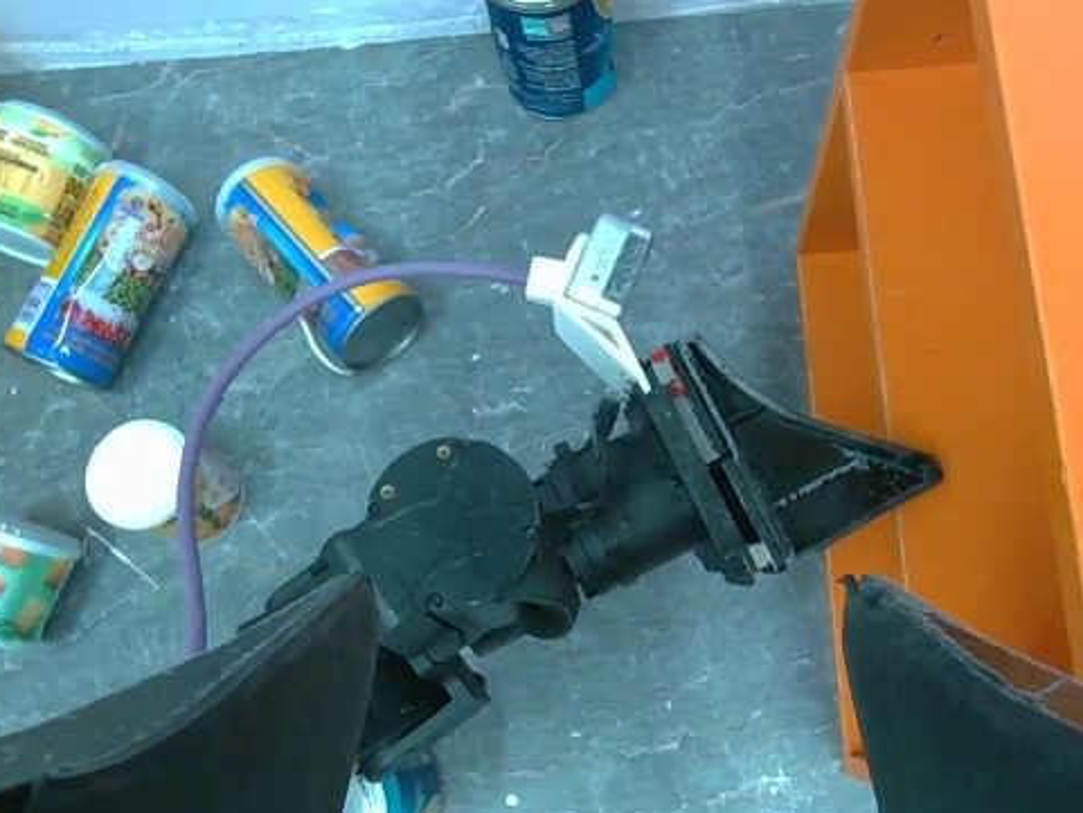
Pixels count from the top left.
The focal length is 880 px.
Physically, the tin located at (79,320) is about 14.6 cm in length.
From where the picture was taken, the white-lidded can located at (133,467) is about 52.1 cm away.
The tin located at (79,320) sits 56.2 cm from the camera.
